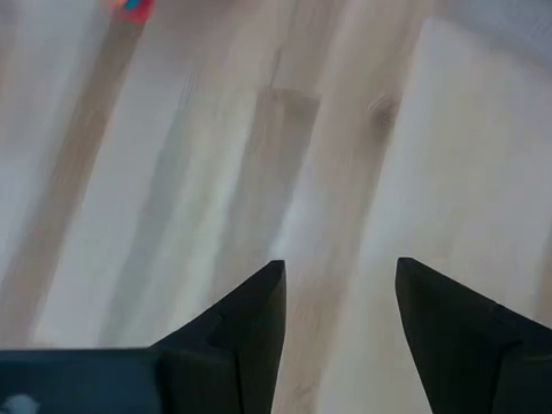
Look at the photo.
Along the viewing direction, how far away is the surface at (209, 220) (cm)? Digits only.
21.9
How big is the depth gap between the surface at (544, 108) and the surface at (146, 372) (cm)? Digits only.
14.5
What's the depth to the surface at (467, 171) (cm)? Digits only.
18.6
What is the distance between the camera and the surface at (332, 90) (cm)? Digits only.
21.3
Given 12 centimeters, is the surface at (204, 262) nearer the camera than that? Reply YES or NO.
NO
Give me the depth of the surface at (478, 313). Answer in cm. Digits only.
6.7
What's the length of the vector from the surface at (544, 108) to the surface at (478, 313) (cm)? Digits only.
16.8
